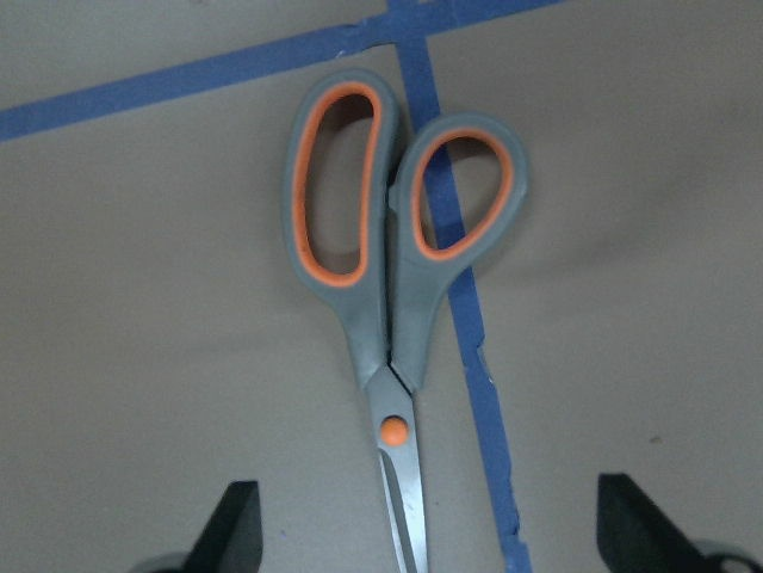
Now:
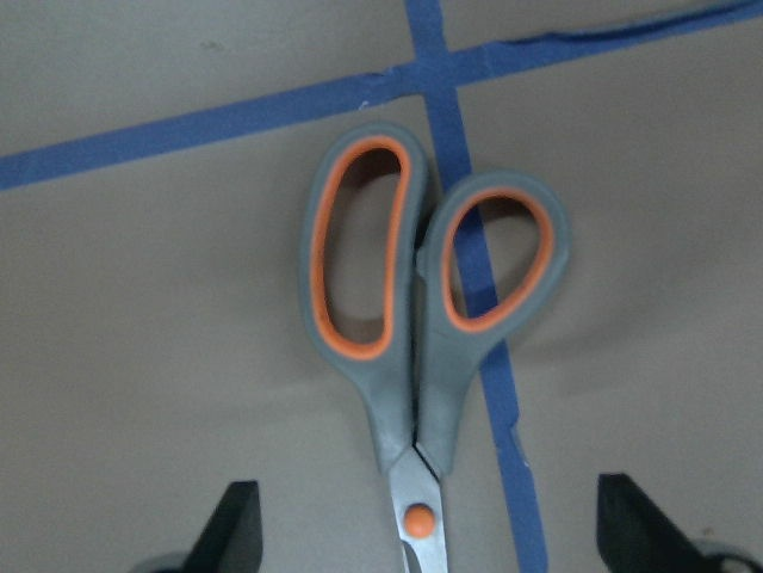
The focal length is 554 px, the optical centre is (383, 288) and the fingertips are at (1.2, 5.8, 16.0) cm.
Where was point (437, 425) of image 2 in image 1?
[409, 345]
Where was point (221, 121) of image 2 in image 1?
[209, 71]
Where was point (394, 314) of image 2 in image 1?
[368, 245]
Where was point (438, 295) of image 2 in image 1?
[408, 227]
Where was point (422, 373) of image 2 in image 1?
[395, 299]
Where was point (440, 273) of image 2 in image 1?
[410, 208]
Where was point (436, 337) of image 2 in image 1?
[407, 265]
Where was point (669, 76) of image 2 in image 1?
[620, 24]
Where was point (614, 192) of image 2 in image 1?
[569, 132]
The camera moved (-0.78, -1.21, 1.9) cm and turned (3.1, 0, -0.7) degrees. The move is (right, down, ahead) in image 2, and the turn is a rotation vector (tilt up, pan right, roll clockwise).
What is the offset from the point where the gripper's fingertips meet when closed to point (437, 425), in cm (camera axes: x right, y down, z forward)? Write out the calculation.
Same point in image 1: (409, 345)
Lens distortion: small
With the camera's turn undone = (409, 345) rotated by (-3.1, 0, 0.7) degrees = (408, 376)
Shift in y = 376 - 425 = -49 px
Pixels from centre = 376 - 288 = 88 px
Depth = (focal length × move down - pixels from centre × move ahead) / shift = (554 × (-1.21) - 88 × 1.9) / (-49) = (-670.34 - 167.2) / (-49) = -837.54 / (-49) = 17.1 cm
Right of the camera = (x - centre x) × depth / focal length = (437 - 383) × 17.1 / 554 = 1.7 cm
Down from the camera = (y - centre y) × depth / focal length = (425 - 288) × 17.1 / 554 = 4.2 cm
From the fingertips = (right, down, depth) - fingertips = (1.7, 4.2, 17.1) - (1.2, 5.8, 16.0) = (0.5, -1.6, 1.1) cm
Between the fingers? maybe
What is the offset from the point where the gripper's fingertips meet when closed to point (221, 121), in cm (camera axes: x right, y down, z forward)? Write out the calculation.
Same point in image 1: (209, 71)
Lens distortion: small
With the camera's turn undone = (209, 71) rotated by (-3.1, 0, 0.7) degrees = (215, 103)
Shift in y = 103 - 121 = -18 px
Pixels from centre = 103 - 288 = -185 px
Depth = (focal length × move down - pixels from centre × move ahead) / shift = (554 × (-1.21) - (-185) × 1.9) / (-18) = (-670.34 - (-351.5)) / (-18) = -318.84 / (-18) = 17.7 cm
Right of the camera = (x - centre x) × depth / focal length = (221 - 383) × 17.7 / 554 = -5.2 cm
Down from the camera = (y - centre y) × depth / focal length = (121 - 288) × 17.7 / 554 = -5.3 cm
From the fingertips = (right, down, depth) - fingertips = (-5.2, -5.3, 17.7) - (1.2, 5.8, 16.0) = (-6.4, -11.1, 1.7) cm
Between the fingers? no
